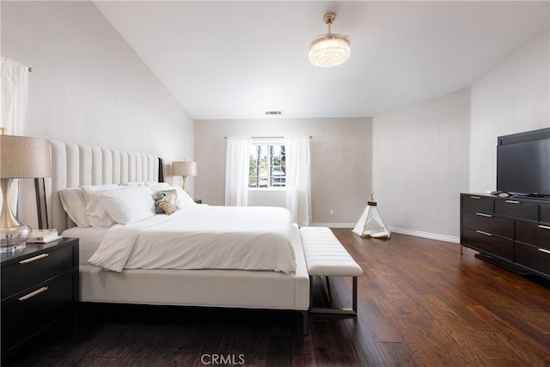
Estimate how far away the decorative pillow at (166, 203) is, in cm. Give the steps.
Endpoints: (154, 201), (178, 201)
True span ≈ 27.3 cm
Span in the image = 178 - 154 = 24 px
Focal length ≈ 230 px
Depth = focal length * true span / span in the image = 230 * 27.3 / 24 = 261.6 cm
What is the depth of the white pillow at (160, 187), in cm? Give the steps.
Endpoints: (146, 185), (171, 185)
True span ≈ 32.6 cm
Span in the image = 171 - 146 = 25 px
Depth = focal length * true span / span in the image = 230 * 32.6 / 25 = 299.9 cm
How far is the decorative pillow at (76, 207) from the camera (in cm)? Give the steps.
Endpoints: (69, 187), (79, 227)
True span ≈ 35.0 cm
Span in the image = sqrt((79 - 69)^2 + (227 - 187)^2) = 41 px
Depth = focal length * true span / span in the image = 230 * 35.0 / 41 = 196.3 cm
